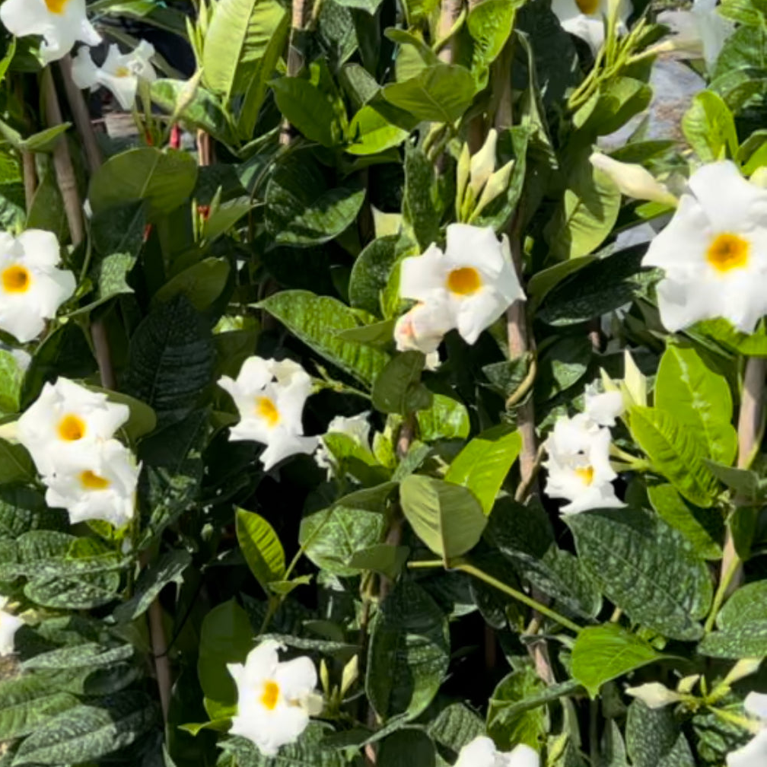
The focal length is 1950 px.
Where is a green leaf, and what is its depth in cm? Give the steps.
Position in the image: (407, 652)
Edge pixels: (398, 716), (415, 582)
Size in the image = sqrt((415 - 398)^2 + (716 - 582)^2) = 135 px
Real size: about 13.4 cm
Distance = focal length * real size / size in the image = 1950 * 13.4 / 135 = 193.6 cm
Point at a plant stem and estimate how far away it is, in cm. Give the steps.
Position in the image: (502, 589)
Edge pixels: (412, 560), (582, 627)
Size in the image = sqrt((582 - 412)^2 + (627 - 560)^2) = 183 px
Real size: about 16.8 cm
Distance = focal length * real size / size in the image = 1950 * 16.8 / 183 = 179.0 cm
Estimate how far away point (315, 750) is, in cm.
198.0
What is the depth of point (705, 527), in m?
1.790
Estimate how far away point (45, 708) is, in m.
2.051
